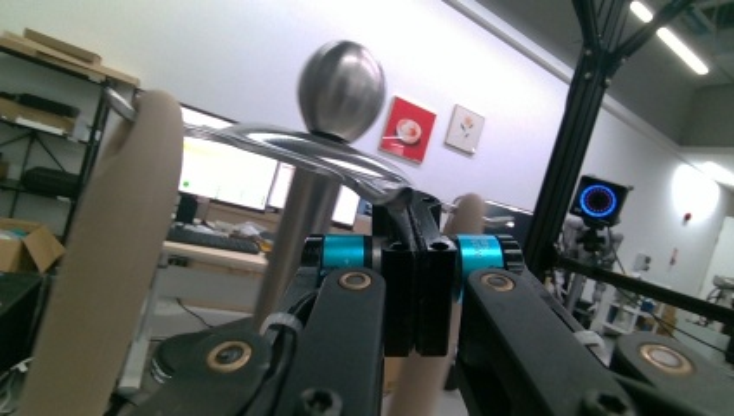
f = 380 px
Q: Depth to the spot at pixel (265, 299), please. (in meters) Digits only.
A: 0.12
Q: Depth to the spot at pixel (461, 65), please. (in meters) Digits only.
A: 3.45
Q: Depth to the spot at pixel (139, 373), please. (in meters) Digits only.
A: 1.53
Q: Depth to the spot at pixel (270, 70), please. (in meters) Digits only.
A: 2.80
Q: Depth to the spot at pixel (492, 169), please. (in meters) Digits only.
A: 3.73
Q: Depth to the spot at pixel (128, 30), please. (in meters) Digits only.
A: 2.43
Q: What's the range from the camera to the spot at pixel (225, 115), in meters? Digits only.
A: 2.72
